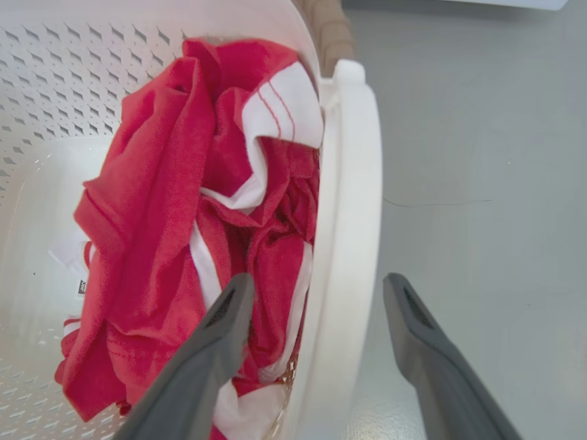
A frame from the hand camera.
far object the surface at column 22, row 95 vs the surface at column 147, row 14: the surface at column 22, row 95
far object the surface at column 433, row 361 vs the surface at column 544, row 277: the surface at column 544, row 277
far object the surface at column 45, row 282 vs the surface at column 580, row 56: the surface at column 45, row 282
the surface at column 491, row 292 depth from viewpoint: 20.1 cm
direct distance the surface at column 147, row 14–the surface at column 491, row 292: 23.9 cm
